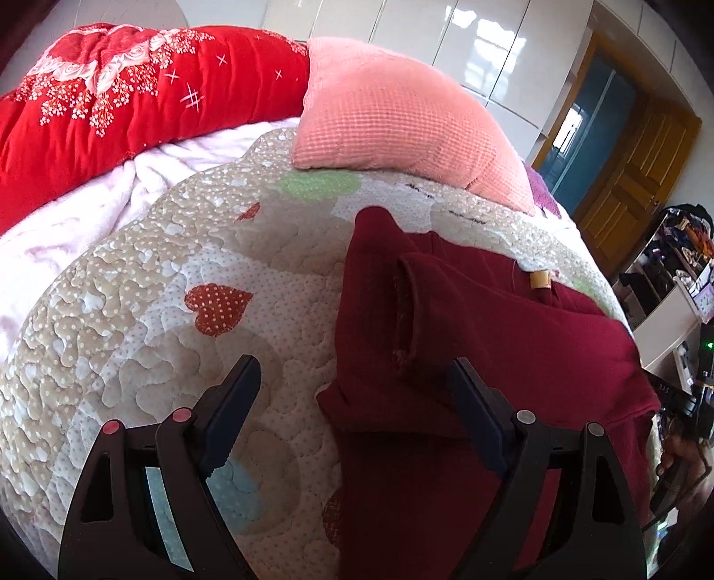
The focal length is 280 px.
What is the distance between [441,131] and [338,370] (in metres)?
0.31

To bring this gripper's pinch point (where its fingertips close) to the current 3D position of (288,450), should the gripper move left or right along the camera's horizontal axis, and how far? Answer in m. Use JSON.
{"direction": "left", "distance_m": 0.032}

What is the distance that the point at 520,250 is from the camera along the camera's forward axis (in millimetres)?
326

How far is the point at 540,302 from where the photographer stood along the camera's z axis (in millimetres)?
232

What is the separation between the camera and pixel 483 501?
0.352ft

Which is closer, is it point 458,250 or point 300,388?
point 300,388

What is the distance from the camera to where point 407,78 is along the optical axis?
28.3cm

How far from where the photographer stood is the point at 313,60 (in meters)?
0.37

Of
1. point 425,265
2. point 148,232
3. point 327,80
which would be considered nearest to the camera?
point 425,265

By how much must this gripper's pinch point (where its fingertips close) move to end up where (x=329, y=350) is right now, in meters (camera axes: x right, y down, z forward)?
(-0.015, 0.000, 0.032)

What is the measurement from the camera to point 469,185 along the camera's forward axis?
1.252ft

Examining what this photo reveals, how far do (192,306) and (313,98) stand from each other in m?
0.29

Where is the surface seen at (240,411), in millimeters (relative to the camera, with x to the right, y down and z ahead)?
(-41, 43, 87)

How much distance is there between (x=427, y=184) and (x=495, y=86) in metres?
1.72

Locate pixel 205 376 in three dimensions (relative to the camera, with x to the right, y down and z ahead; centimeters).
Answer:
(-8.0, 4.5, 12.9)

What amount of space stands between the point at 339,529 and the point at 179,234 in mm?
229

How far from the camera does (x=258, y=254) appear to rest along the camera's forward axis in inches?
7.86

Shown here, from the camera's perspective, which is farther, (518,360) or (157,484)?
(518,360)

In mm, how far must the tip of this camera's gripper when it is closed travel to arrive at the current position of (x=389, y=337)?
22

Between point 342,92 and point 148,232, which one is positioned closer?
point 148,232

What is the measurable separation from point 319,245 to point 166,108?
27.3cm

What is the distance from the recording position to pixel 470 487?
0.373 feet

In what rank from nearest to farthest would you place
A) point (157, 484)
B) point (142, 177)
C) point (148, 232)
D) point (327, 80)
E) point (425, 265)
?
point (157, 484) → point (425, 265) → point (148, 232) → point (142, 177) → point (327, 80)

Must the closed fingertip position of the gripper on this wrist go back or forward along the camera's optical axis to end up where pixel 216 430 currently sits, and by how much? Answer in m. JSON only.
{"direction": "back", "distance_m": 0.063}

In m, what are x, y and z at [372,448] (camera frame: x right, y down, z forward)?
(0.009, 0.078, 0.122)

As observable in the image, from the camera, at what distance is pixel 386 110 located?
270mm
